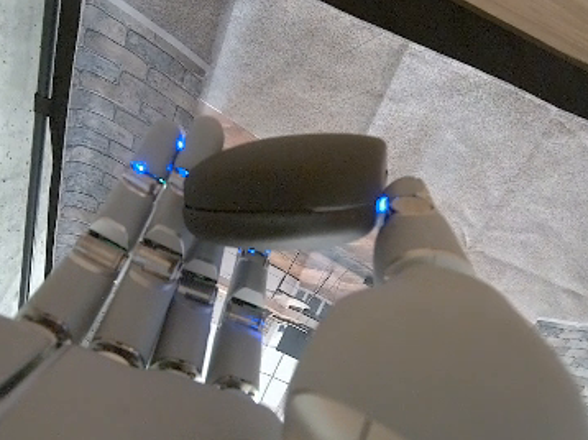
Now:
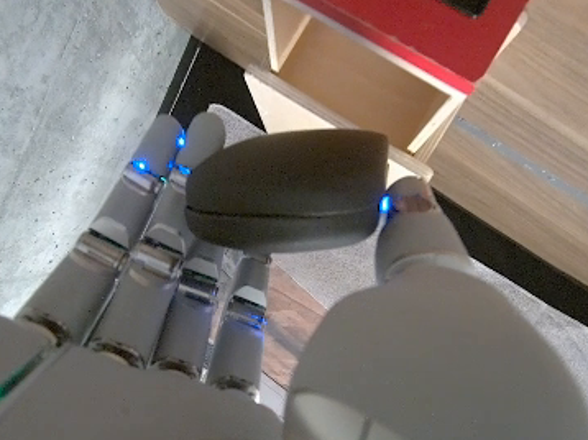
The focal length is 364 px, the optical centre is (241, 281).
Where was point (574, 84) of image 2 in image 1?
out of view
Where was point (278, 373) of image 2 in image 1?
hidden
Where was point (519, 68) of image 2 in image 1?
out of view
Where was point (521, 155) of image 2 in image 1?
out of view
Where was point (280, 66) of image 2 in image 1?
out of view
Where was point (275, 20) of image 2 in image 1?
out of view
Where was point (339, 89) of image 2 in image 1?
out of view
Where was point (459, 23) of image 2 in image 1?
out of view
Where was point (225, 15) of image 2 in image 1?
out of view
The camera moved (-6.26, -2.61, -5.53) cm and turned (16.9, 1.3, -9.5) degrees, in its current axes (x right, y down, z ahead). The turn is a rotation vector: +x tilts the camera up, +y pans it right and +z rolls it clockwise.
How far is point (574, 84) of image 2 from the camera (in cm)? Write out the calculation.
Same point in image 1: out of view, so can't triangulate
Depth by eye ~ 25.3 cm
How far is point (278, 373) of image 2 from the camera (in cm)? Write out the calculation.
Same point in image 1: hidden, so can't triangulate
Depth by eye ~ 64.7 cm
